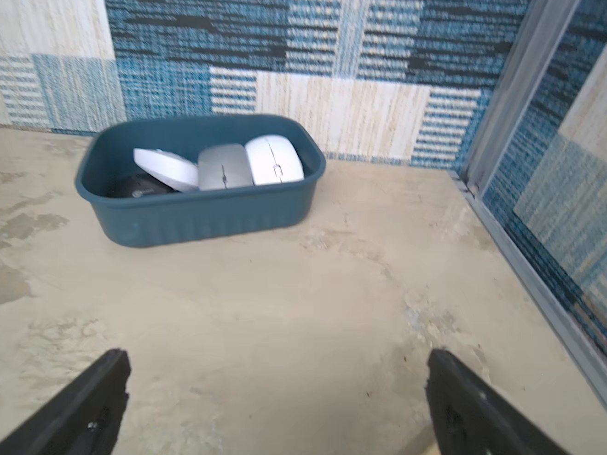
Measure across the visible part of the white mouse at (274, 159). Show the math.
Real span ~ 5.6 cm
Edge pixels: (250, 166), (297, 154)
Apparent span = sqrt((297 - 250)**2 + (166 - 154)**2) = 49 px
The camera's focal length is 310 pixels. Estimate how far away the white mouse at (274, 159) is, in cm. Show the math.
Depth = focal length * real span / apparent span = 310 * 5.6 / 49 = 35.4 cm
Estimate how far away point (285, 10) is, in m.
0.42
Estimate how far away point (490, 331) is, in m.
0.26
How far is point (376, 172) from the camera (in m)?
0.46
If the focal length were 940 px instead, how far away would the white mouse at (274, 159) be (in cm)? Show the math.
Depth = focal length * real span / apparent span = 940 * 5.6 / 49 = 107.4 cm
